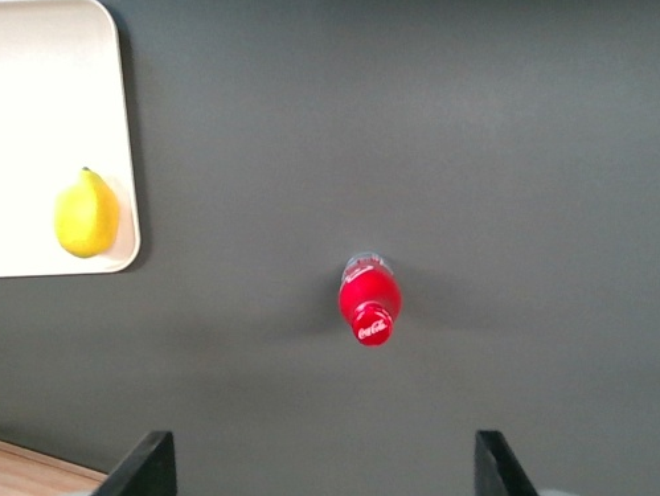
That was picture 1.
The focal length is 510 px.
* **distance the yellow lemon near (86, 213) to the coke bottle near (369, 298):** 0.289 m
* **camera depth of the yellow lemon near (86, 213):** 0.485 m
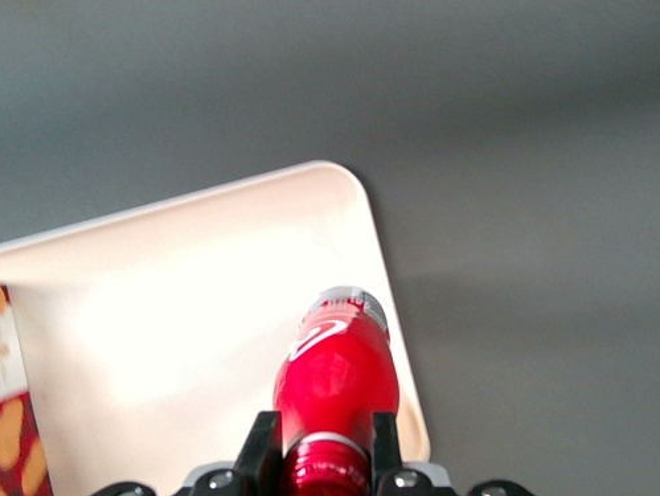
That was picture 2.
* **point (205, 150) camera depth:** 0.402 m
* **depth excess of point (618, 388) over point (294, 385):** 0.217 m
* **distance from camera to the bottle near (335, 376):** 0.172 m
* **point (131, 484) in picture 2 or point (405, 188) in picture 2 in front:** point (131, 484) in picture 2
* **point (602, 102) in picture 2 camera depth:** 0.375 m
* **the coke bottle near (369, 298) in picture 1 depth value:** 0.368 m
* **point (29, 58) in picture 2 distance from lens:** 0.408 m
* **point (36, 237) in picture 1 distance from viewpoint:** 0.533 m
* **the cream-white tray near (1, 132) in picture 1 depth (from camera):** 0.521 m
